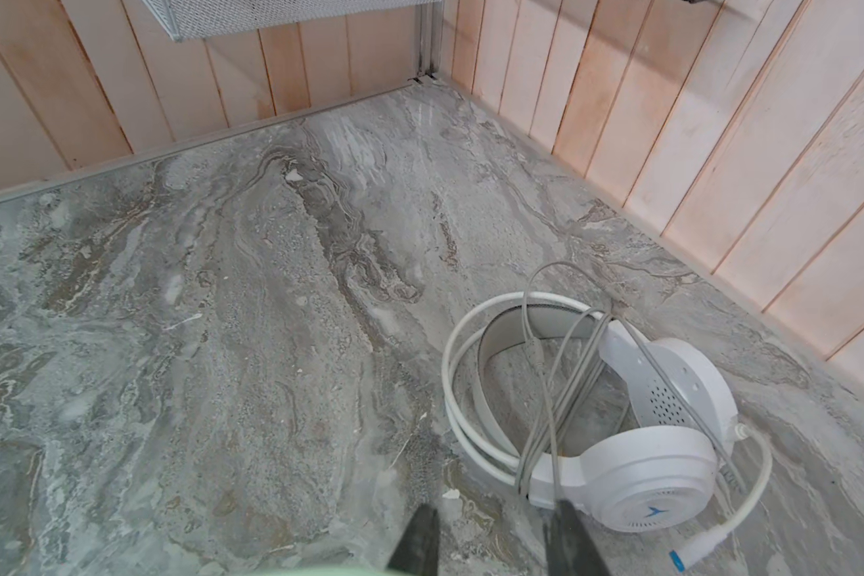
Operator: whats the distance to the white headphones at pixel (643, 468) from the gripper fingers
Measure in cm. No need to be exact. Leave out the unit.
Robot: 21
